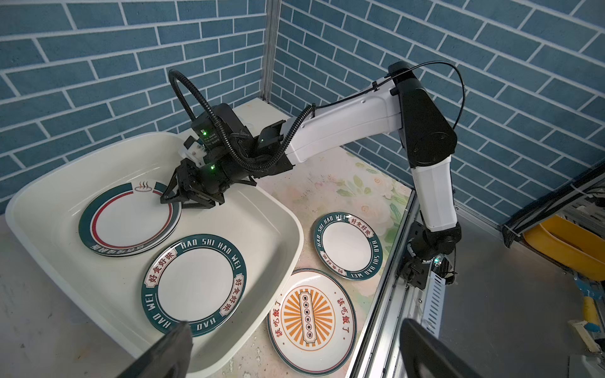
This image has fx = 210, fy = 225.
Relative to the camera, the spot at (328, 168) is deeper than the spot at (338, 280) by 224 mm.
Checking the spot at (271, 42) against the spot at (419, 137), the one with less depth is the spot at (419, 137).
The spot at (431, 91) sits 623 mm from the camera.
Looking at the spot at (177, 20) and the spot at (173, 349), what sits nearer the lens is the spot at (173, 349).
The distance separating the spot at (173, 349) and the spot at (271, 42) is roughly 922 mm.
